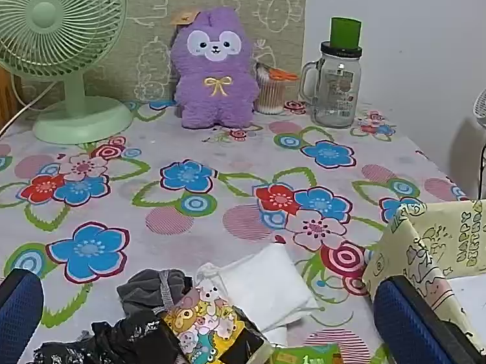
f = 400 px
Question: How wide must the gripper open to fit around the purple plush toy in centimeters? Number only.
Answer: 12.3

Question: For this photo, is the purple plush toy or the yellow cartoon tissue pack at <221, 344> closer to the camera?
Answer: yellow cartoon tissue pack

